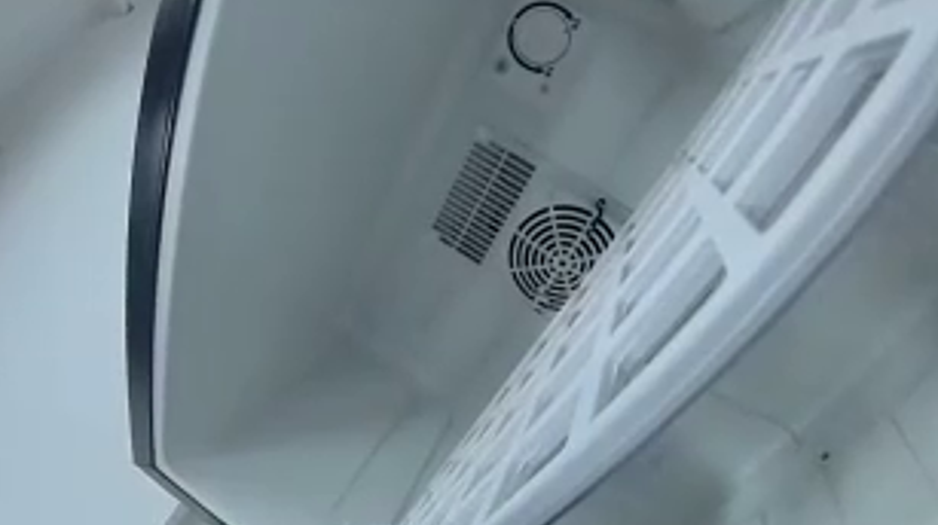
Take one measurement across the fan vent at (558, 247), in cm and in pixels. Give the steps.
True span ≈ 8.7 cm
Edges: (520, 286), (604, 202)
Apparent span = sqrt((604 - 520)^2 + (286 - 202)^2) = 119 px
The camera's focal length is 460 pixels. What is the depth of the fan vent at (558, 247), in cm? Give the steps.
Depth = focal length * true span / apparent span = 460 * 8.7 / 119 = 33.6 cm
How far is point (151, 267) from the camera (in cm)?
16.8
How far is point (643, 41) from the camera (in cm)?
25.1
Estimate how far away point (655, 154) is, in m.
0.278
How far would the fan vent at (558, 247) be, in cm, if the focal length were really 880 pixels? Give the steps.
Depth = focal length * true span / apparent span = 880 * 8.7 / 119 = 64.3 cm
